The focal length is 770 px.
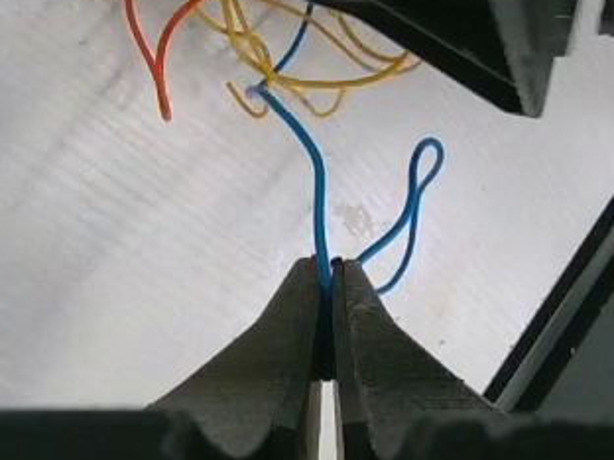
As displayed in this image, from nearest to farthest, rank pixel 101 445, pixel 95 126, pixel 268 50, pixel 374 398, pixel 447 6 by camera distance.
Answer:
pixel 101 445
pixel 374 398
pixel 447 6
pixel 95 126
pixel 268 50

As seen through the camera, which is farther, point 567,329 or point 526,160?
point 567,329

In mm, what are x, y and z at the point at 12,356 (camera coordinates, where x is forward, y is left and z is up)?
(214, 80, -34)

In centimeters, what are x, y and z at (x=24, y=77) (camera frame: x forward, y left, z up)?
(19.3, 7.0, 3.8)

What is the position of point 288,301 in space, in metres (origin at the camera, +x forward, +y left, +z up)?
(0.119, 0.003, -0.011)

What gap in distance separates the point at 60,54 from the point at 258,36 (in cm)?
5.8

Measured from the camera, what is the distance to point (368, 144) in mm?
259

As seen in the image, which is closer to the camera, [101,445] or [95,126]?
[101,445]

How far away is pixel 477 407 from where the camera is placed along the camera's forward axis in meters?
0.08

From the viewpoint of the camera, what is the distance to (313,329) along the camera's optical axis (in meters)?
0.11

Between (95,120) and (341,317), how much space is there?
120 mm

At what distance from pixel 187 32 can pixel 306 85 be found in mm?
40

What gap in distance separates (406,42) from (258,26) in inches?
2.22

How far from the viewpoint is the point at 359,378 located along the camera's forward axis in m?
0.09

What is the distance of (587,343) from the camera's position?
364 millimetres

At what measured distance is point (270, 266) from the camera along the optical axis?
0.828ft

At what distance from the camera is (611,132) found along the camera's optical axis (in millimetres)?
332

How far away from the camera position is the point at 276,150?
0.787ft

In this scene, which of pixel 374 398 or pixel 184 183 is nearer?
pixel 374 398

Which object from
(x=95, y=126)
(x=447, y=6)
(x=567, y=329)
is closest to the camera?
(x=447, y=6)

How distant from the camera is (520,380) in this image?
0.35 meters

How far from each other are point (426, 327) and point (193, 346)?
100mm

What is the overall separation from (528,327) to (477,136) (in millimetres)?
101
